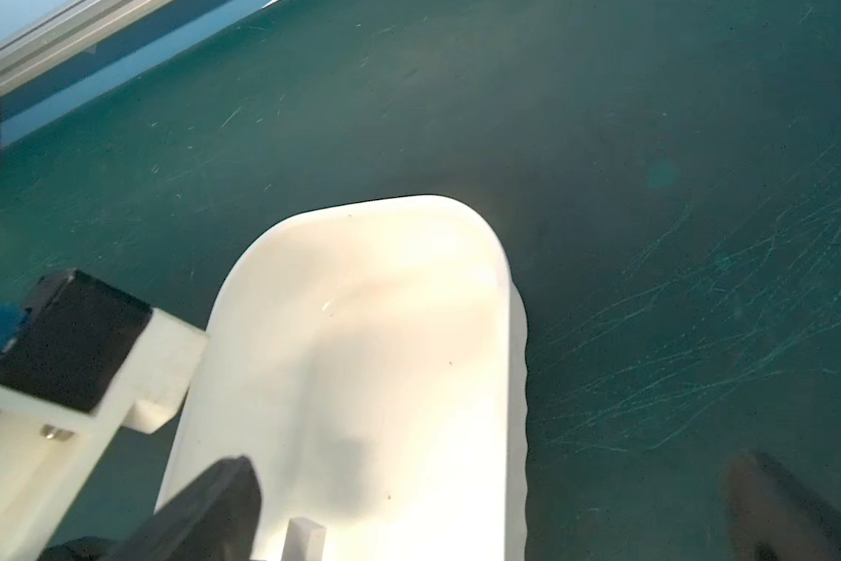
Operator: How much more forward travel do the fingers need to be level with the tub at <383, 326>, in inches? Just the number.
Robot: 6.9
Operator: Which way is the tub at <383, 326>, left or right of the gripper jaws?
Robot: left
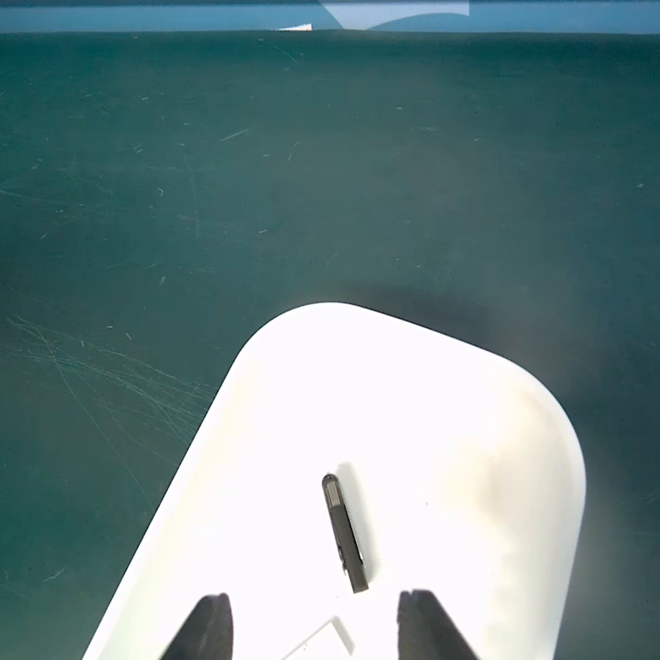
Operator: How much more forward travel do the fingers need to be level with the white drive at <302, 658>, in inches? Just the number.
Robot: 3.4
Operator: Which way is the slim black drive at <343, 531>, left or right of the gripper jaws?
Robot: right
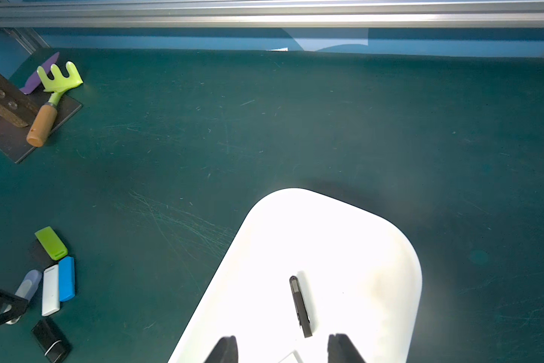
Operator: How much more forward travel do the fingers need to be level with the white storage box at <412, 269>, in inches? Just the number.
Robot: 4.3
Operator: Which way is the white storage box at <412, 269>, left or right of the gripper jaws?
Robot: right
